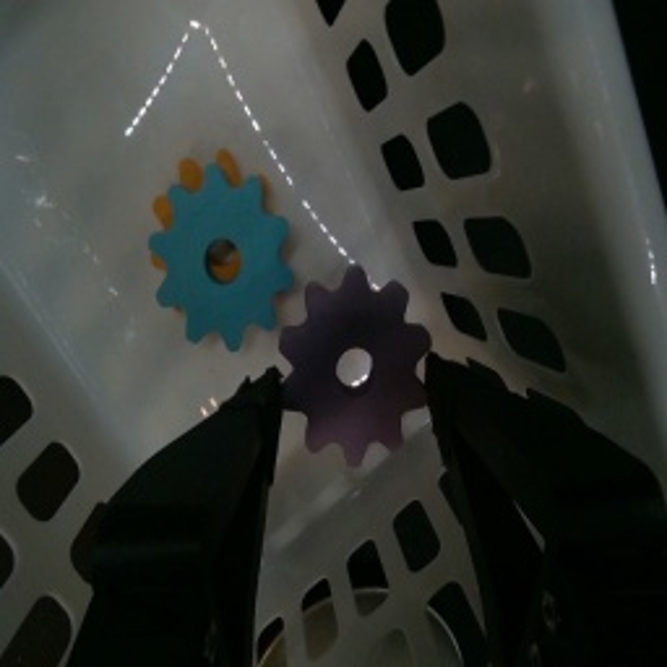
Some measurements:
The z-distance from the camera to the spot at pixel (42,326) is 177 mm.
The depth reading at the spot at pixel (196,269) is 170 mm.
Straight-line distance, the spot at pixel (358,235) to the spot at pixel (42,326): 142 mm.
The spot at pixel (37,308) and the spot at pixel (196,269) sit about 73 mm from each other.
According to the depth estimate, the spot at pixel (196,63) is 166 mm from the camera.
